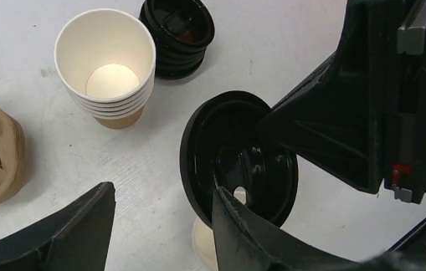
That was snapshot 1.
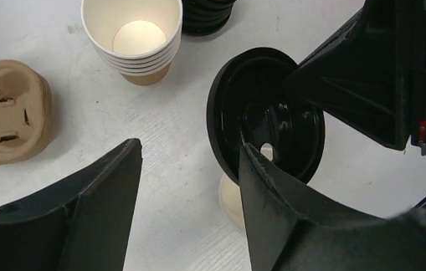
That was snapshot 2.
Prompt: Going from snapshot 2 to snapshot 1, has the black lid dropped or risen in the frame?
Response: dropped

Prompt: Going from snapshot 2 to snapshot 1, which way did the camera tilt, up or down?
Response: up

